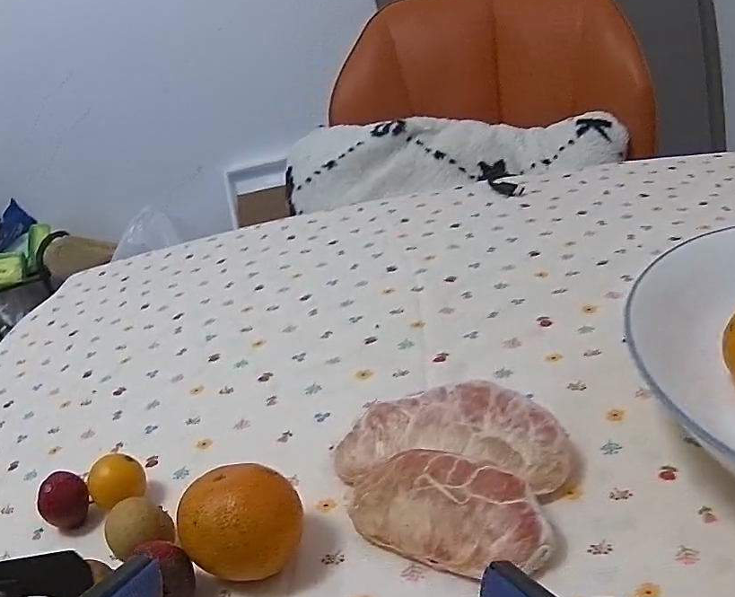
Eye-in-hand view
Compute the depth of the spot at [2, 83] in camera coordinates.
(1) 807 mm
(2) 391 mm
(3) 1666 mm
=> (3)
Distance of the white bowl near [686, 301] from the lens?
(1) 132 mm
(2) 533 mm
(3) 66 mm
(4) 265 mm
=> (4)
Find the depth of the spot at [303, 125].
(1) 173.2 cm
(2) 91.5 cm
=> (1)
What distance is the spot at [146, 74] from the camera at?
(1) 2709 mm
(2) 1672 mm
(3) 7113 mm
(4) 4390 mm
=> (2)
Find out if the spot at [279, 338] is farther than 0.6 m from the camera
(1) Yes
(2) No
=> (2)
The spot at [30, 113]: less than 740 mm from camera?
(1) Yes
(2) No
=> (2)
